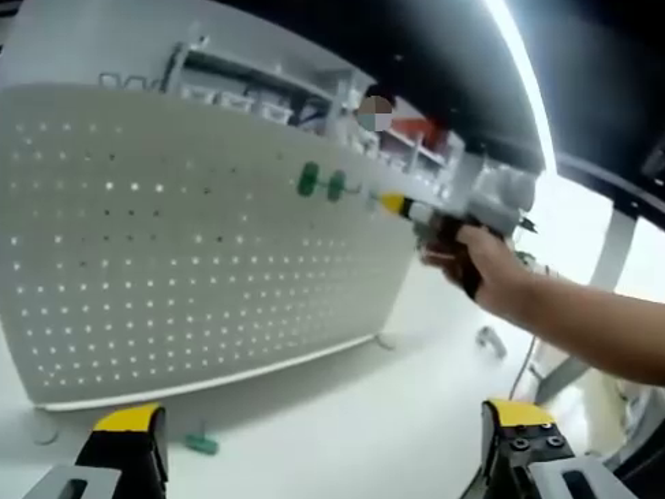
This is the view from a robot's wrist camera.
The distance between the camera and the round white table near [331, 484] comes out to 0.27 meters.
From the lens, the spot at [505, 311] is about 0.25 meters away.
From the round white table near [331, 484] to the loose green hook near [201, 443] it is 0.17 meters.
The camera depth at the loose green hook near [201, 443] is 0.27 meters.
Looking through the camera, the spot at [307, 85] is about 2.40 meters away.
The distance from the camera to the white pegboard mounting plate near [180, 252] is 0.28 meters.
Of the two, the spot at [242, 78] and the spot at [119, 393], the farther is the spot at [242, 78].
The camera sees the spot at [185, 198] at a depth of 0.26 meters.
